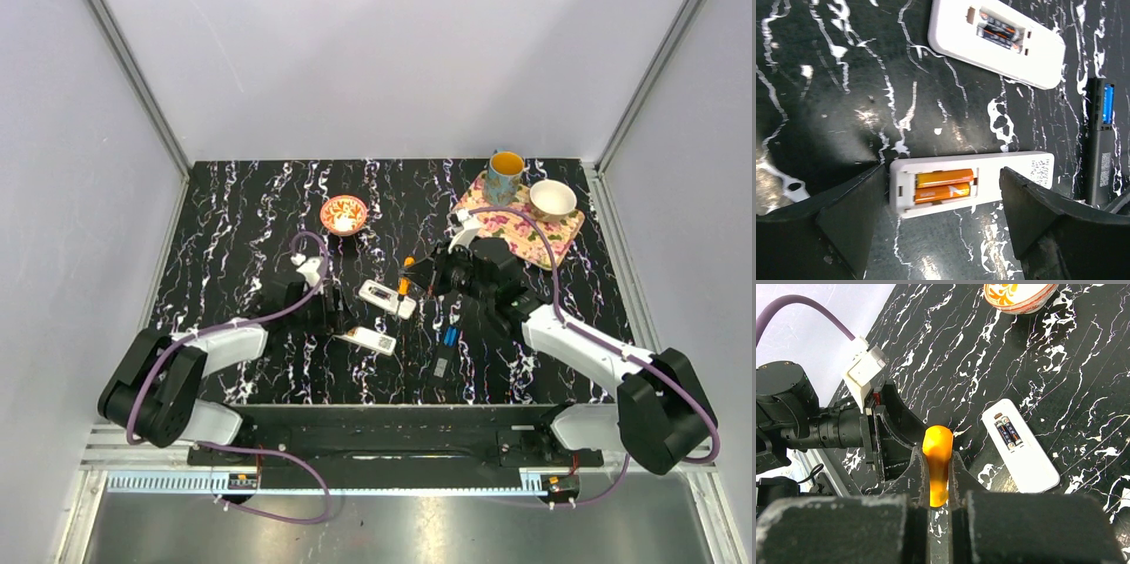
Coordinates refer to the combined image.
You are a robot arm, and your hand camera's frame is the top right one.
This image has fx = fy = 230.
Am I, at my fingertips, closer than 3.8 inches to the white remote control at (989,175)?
Yes.

